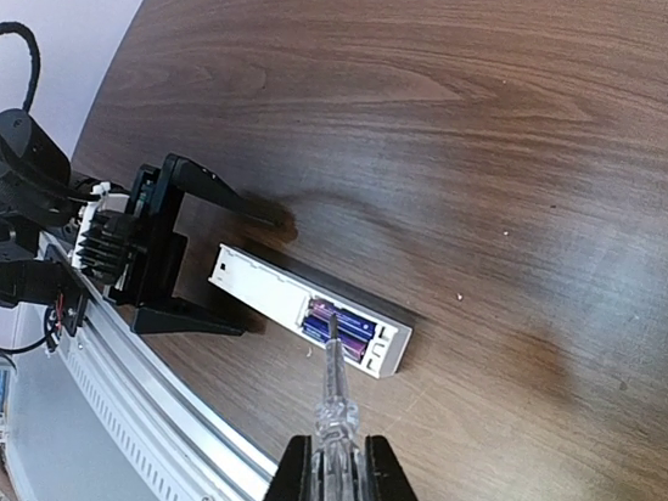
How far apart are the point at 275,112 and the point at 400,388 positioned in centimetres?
23.1

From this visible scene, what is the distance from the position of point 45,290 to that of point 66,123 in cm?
30.3

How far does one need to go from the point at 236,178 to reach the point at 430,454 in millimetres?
252

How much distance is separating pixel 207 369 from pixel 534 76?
1.031 feet

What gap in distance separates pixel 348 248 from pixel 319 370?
0.080m

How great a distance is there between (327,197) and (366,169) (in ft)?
0.109

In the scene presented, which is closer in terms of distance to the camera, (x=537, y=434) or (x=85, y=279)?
(x=537, y=434)

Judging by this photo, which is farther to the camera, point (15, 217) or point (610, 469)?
point (15, 217)

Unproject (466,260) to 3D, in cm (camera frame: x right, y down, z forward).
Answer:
(7.2, 0.6, 21.8)

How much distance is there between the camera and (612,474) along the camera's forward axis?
6.01 inches

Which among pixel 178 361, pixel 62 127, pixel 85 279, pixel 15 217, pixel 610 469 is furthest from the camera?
pixel 62 127

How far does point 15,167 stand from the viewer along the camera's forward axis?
0.192m

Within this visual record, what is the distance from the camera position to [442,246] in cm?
22.7

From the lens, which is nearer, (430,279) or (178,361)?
(430,279)

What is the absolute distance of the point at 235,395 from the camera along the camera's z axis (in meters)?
0.292

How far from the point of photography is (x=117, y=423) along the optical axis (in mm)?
376

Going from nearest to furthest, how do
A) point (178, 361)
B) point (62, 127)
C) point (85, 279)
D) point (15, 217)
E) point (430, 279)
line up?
point (430, 279)
point (15, 217)
point (178, 361)
point (85, 279)
point (62, 127)

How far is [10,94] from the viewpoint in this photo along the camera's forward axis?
0.494 metres

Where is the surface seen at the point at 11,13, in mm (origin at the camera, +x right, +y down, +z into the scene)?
(-529, -381, 451)

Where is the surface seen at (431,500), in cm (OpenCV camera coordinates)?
(5.5, 14.2, 20.1)

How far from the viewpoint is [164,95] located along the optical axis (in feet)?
1.433

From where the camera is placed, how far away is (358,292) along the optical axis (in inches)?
9.93

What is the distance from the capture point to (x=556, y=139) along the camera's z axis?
20.0 centimetres
